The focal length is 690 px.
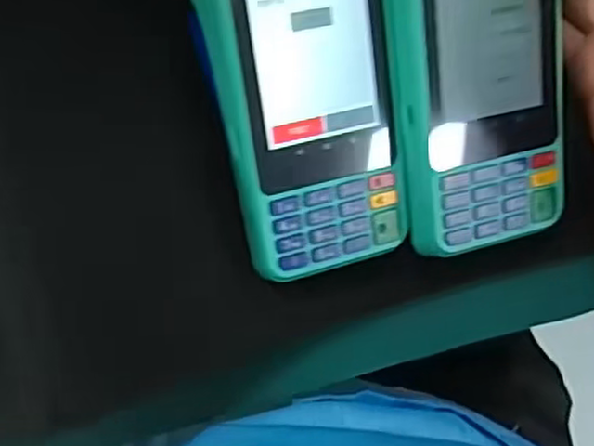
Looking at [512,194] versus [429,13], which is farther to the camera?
[512,194]

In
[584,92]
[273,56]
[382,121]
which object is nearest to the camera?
[273,56]

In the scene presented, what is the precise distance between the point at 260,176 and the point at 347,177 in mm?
42

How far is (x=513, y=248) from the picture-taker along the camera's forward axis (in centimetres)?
35.1

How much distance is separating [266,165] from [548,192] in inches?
5.34

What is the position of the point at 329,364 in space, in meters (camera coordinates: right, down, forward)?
(0.016, 0.072, 0.348)

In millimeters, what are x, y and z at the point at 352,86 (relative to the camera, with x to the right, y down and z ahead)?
(22, -57, 299)

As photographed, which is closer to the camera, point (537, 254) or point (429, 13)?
point (429, 13)

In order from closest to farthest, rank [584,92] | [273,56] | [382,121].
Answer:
[273,56] < [382,121] < [584,92]

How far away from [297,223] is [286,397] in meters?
0.101

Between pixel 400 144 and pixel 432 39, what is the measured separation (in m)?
0.045

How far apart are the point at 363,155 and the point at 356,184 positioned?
0.013 m

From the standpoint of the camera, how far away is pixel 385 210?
1.030ft

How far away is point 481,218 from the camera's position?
12.53 inches

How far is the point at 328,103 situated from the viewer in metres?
0.295

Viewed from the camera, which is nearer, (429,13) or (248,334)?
(429,13)

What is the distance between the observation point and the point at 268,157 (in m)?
0.287

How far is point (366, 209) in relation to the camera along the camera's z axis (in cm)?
31.0

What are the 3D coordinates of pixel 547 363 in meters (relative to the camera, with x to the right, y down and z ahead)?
(0.204, 0.117, 0.582)

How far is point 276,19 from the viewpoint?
279 millimetres

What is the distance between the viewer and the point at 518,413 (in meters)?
0.487

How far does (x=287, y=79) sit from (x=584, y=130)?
0.497ft

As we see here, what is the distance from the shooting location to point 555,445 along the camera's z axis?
507 millimetres
